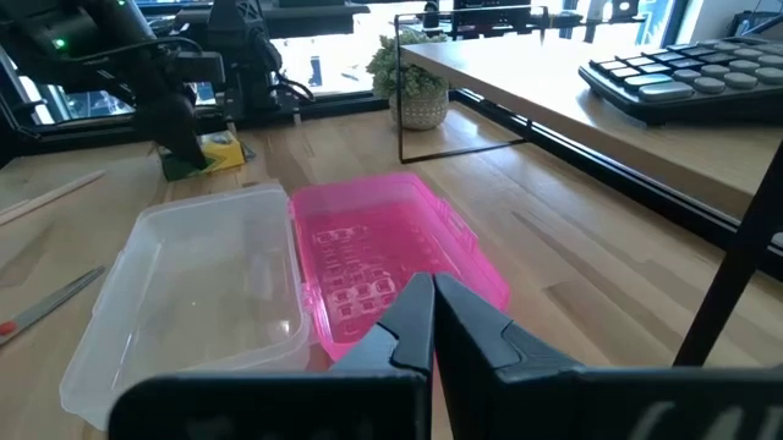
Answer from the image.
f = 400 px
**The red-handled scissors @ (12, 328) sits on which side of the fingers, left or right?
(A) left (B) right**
A

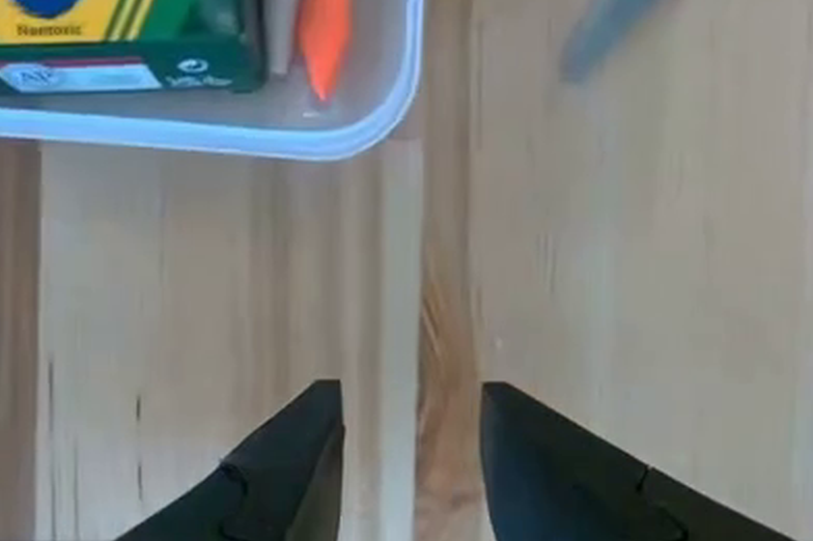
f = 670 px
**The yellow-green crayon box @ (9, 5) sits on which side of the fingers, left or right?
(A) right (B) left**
B

